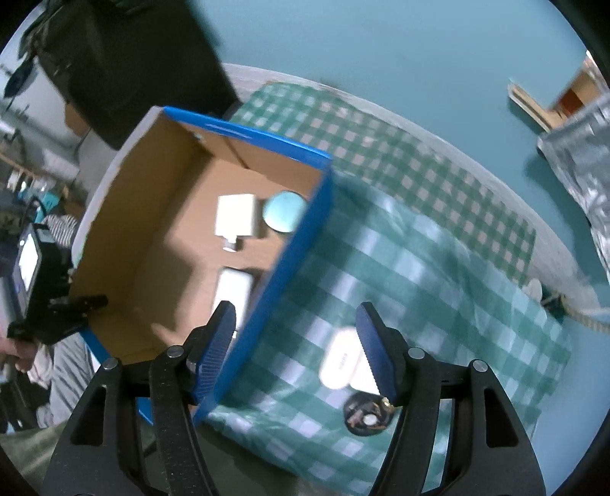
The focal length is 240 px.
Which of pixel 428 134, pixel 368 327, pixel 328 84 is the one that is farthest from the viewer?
pixel 328 84

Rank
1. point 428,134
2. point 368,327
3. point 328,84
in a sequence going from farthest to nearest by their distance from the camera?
point 328,84, point 428,134, point 368,327

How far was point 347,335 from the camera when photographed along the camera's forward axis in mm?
226

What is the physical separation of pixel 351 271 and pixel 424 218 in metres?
0.115

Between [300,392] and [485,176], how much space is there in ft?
2.486

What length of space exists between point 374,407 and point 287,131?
75.3cm

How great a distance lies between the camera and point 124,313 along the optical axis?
0.965 ft

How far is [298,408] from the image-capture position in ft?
0.785

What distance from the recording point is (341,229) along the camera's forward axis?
273 mm

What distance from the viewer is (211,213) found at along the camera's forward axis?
301 mm

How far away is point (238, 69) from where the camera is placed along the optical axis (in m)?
0.764

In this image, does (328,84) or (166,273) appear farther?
(328,84)

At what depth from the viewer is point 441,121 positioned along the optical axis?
1.633 ft

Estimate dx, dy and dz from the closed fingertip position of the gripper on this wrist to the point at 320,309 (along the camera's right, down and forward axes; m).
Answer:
(0.028, 0.034, 0.131)

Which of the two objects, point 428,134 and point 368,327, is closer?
point 368,327

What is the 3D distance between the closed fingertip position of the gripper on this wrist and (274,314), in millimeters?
144

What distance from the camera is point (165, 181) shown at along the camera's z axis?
28.9 centimetres

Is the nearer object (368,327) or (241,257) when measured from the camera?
(368,327)

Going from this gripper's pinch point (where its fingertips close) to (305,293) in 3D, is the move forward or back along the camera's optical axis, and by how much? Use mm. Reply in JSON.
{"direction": "forward", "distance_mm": 136}

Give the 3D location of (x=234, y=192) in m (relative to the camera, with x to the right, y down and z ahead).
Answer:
(-0.081, -0.073, 0.302)

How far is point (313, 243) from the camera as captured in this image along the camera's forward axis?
27.4cm

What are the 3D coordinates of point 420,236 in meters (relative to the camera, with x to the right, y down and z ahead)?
(0.151, -0.013, 0.256)

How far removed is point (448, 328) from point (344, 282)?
14.9 centimetres

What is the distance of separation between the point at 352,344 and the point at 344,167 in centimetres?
54.5

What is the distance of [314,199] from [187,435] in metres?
0.169

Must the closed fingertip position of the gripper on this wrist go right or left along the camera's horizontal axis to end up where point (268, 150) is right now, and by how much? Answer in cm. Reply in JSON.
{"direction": "left", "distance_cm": 2.7}

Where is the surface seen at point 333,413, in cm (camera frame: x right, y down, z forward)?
(4.6, 20.3, 23.2)
